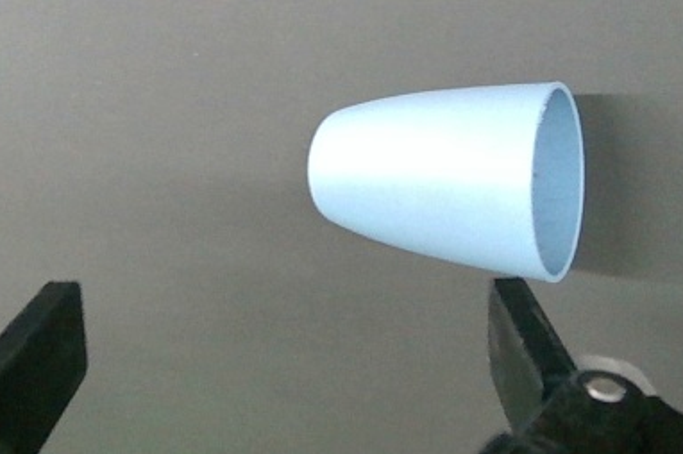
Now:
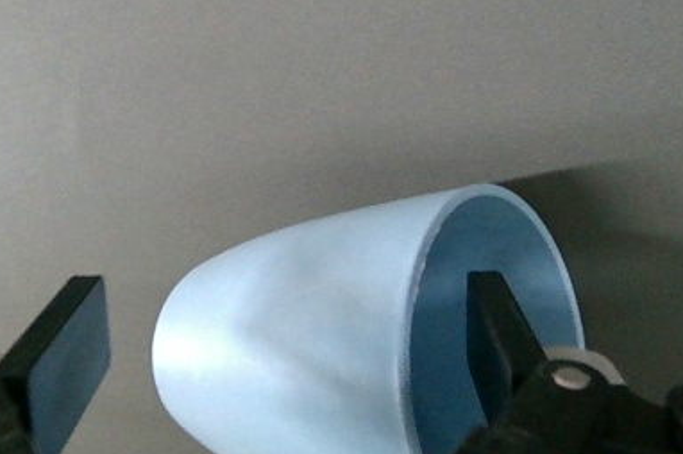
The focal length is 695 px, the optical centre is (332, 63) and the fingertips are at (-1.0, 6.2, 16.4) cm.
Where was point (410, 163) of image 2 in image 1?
[493, 64]
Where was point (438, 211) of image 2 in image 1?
[545, 95]
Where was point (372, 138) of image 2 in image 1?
[473, 47]
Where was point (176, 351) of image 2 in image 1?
[335, 167]
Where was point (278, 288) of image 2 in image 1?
[421, 133]
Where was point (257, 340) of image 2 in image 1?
[409, 167]
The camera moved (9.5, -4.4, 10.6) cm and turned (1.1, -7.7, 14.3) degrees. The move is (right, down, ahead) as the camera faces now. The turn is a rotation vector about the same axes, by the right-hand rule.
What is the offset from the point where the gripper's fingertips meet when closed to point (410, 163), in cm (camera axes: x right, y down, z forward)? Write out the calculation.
Same point in image 1: (493, 64)
Lens distortion: small
With the camera's turn undone = (493, 64) rotated by (-1.1, 7.7, -14.3) degrees = (591, 24)
Disparity in x = 591 − 410 = 181 px
Pixels from centre = 591 − 332 = 259 px
Depth = (focal length × move right − pixels from centre × move ahead) / disparity = (695 × 9.5 − 259 × 10.6) / 181 = (6602.5 − 2745.4) / 181 = 3857.1 / 181 = 21.3 cm
Right of the camera = (x − centre x) × depth / focal length = (410 − 332) × 21.3 / 695 = 2.4 cm
Down from the camera = (y − centre y) × depth / focal length = (163 − 63) × 21.3 / 695 = 3.1 cm
From the fingertips = (right, down, depth) − fingertips = (2.4, 3.1, 21.3) − (-1.0, 6.2, 16.4) = (3.4, -3.1, 4.9) cm
Is that point where the fingertips would close? no
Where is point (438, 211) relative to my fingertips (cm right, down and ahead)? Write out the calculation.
Same point in image 1: (545, 95)
Lens distortion: small
With the camera's turn undone = (545, 95) rotated by (-1.1, 7.7, -14.3) degrees = (654, 42)
Disparity in x = 654 − 438 = 216 px
Pixels from centre = 654 − 332 = 322 px
Depth = (focal length × move right − pixels from centre × move ahead) / disparity = (695 × 9.5 − 322 × 10.6) / 216 = (6602.5 − 3413.2) / 216 = 3189.3 / 216 = 14.8 cm
Right of the camera = (x − centre x) × depth / focal length = (438 − 332) × 14.8 / 695 = 2.3 cm
Down from the camera = (y − centre y) × depth / focal length = (211 − 63) × 14.8 / 695 = 3.2 cm
From the fingertips = (right, down, depth) − fingertips = (2.3, 3.2, 14.8) − (-1.0, 6.2, 16.4) = (3.3, -3.0, -1.6) cm
Is that point where the fingertips would close? no
